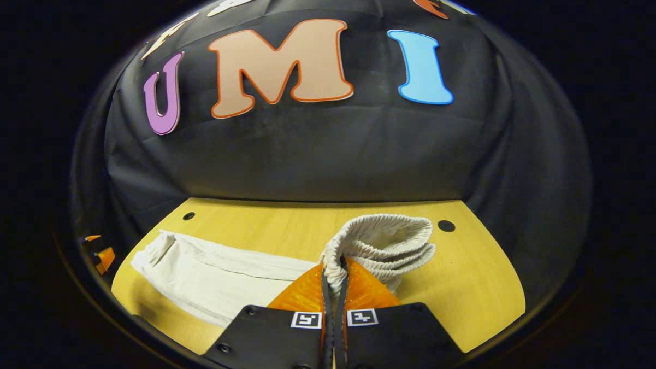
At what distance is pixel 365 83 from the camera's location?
302mm

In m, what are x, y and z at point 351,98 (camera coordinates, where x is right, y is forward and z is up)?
(0.048, 0.324, 0.206)

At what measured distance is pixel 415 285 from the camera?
0.670 ft

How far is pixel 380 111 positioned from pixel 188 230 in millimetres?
571

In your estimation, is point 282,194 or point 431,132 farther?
point 282,194

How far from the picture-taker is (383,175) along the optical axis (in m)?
0.411

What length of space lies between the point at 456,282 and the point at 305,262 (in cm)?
26.2

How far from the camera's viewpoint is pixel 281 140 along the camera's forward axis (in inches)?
15.21

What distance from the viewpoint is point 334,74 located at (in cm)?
29.5

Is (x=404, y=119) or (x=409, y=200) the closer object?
(x=404, y=119)

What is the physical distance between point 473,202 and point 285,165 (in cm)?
61.7

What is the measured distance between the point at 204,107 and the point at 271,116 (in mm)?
220

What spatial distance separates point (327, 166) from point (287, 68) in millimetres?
277

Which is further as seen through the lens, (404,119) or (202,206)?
(202,206)

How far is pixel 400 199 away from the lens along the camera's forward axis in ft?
1.463

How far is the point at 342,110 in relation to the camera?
34.0 centimetres

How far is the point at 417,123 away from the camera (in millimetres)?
336

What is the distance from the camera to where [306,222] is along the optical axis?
1.263ft

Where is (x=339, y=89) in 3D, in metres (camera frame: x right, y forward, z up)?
(0.023, 0.315, 0.224)

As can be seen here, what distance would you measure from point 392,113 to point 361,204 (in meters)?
0.269

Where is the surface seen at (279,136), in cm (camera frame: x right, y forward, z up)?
(-11.3, 38.3, 12.6)
